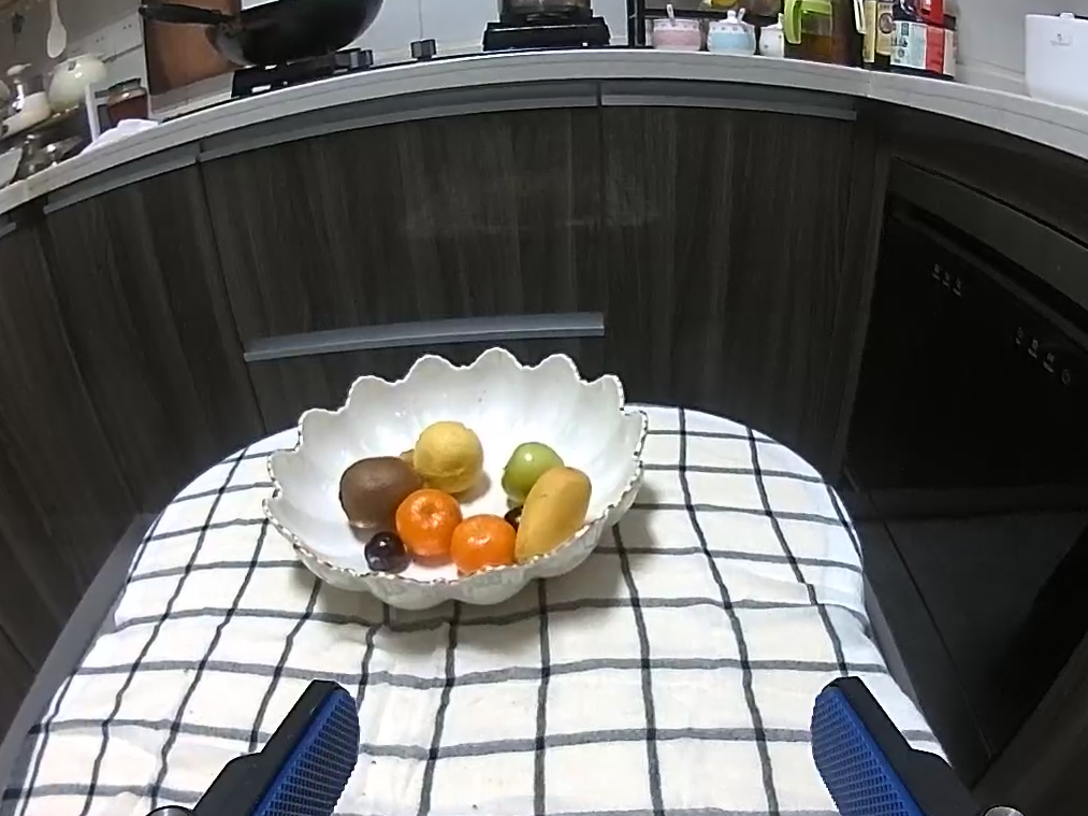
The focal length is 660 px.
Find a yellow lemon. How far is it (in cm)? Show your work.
Pixel: (448, 456)
Opposite edges: (415, 446), (481, 466)
Span in the image = √((481 − 415)² + (466 − 446)²) = 69 px
True span ≈ 5.3 cm
Depth = focal length × true span / span in the image = 660 × 5.3 / 69 = 50.7 cm
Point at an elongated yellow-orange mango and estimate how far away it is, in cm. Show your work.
Pixel: (553, 506)
Opposite edges: (543, 555), (565, 467)
Span in the image = √((565 − 543)² + (555 − 467)²) = 91 px
True span ≈ 5.9 cm
Depth = focal length × true span / span in the image = 660 × 5.9 / 91 = 42.8 cm
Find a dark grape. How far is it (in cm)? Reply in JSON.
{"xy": [383, 553], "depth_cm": 44.7}
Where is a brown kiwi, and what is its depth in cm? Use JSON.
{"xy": [378, 490], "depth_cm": 46.4}
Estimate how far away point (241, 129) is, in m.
0.750
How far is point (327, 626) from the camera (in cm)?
42.6
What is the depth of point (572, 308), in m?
0.951
